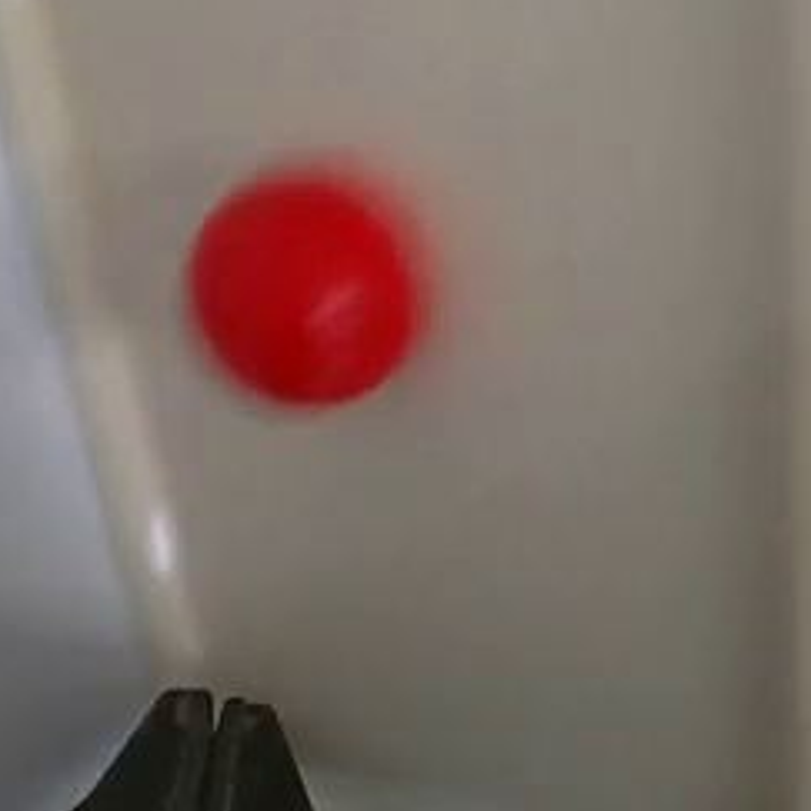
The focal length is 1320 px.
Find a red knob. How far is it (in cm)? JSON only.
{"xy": [312, 285], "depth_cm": 10.0}
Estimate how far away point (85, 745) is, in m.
0.147
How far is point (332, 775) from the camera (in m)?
0.138
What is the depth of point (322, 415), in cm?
11.5
